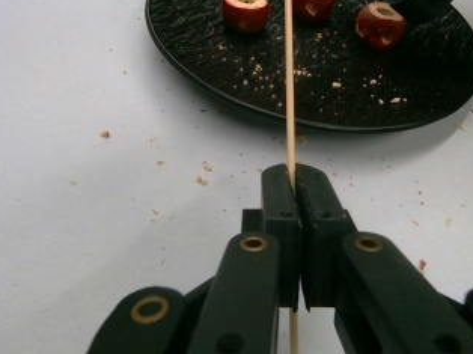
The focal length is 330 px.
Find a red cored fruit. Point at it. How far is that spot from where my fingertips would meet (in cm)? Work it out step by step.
Where the fingertips would meet: at (284, 195), depth ≈ 11.4 cm
Red cored fruit: at (252, 17), depth ≈ 19.4 cm
Forward = object depth - fingertip depth = 19.4 - 11.4 = 8.0 cm
Right of the fingertips ≈ -1.2 cm
Down from the fingertips ≈ -10.0 cm
Distance = √(forward² + right² + down²) = √(8.0² + (-1.2)² + (-10.0)²) = 12.9 cm
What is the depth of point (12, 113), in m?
0.162
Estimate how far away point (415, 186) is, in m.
0.162
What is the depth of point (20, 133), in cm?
15.6
